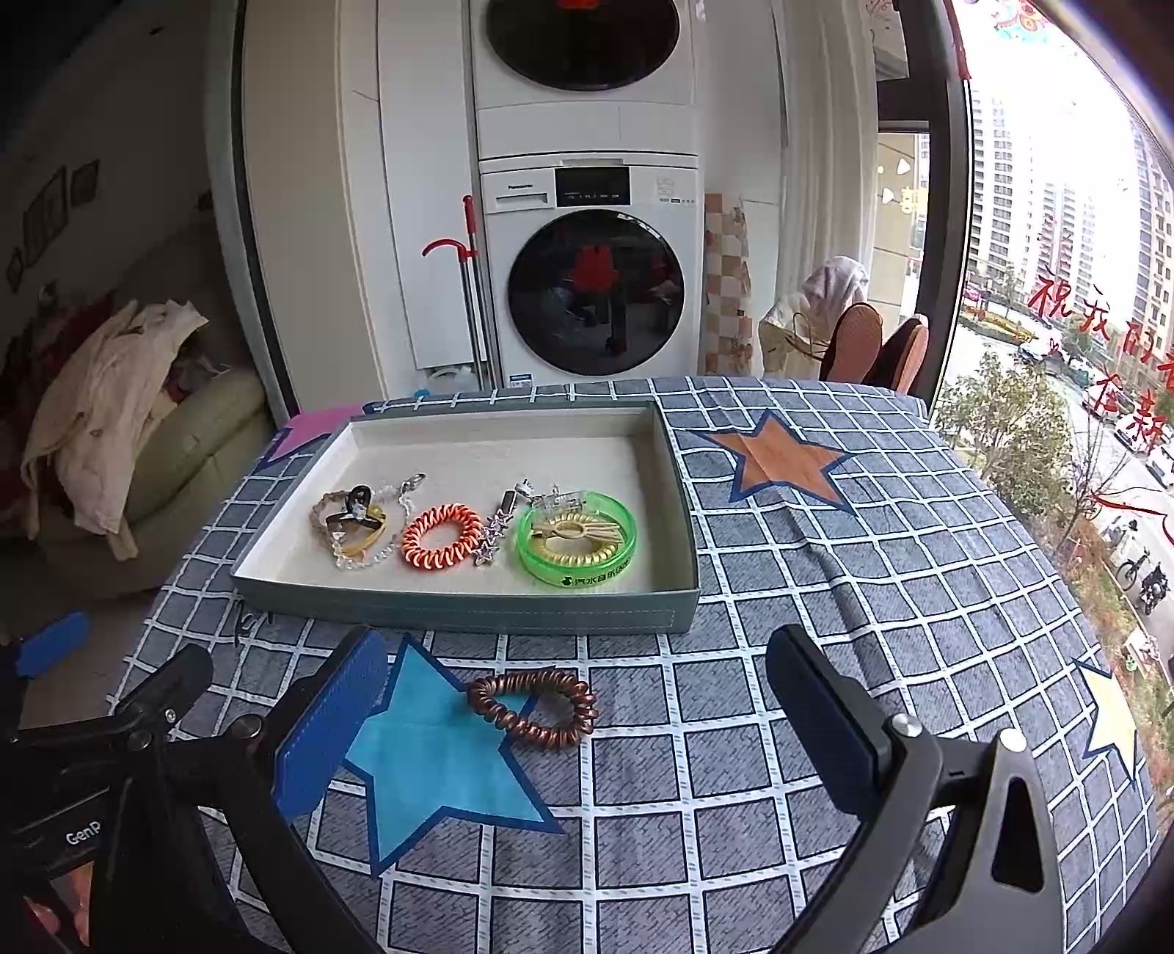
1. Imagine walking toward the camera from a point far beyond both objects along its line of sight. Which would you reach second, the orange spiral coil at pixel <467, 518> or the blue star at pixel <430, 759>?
the blue star
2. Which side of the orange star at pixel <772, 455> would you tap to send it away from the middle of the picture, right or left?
left
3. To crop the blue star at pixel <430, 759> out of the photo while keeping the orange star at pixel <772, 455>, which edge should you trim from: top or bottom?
bottom
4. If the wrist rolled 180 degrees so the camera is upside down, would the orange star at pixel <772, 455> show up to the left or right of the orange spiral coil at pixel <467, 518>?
left
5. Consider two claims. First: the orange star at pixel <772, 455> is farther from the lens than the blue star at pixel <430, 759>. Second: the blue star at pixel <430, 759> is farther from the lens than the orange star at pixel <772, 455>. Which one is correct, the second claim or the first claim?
the first claim
